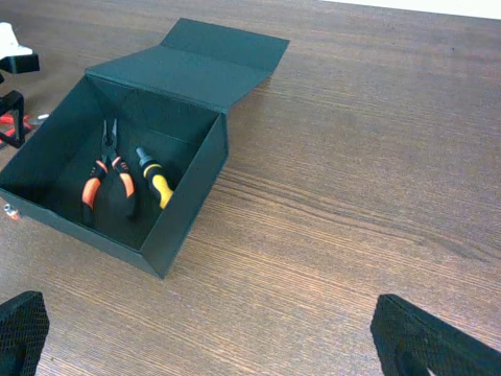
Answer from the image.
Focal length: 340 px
Prompt: When adding a border on one side to centre the orange-and-black pliers at (111, 160), which side gets the border, right or left?
Response: Left

Prompt: Which side of the screwdriver at (152, 170) would you tap to send it away from the middle of the picture, right or left?
Response: Right

